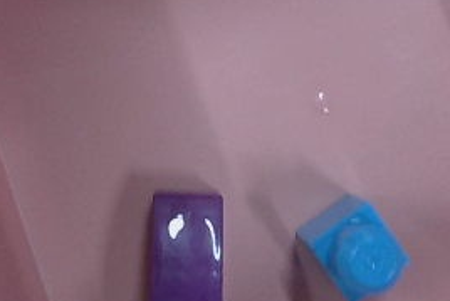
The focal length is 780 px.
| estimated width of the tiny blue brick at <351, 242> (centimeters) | 3.2 |
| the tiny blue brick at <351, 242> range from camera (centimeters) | 31.5 |
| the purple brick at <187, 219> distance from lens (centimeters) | 35.0 |
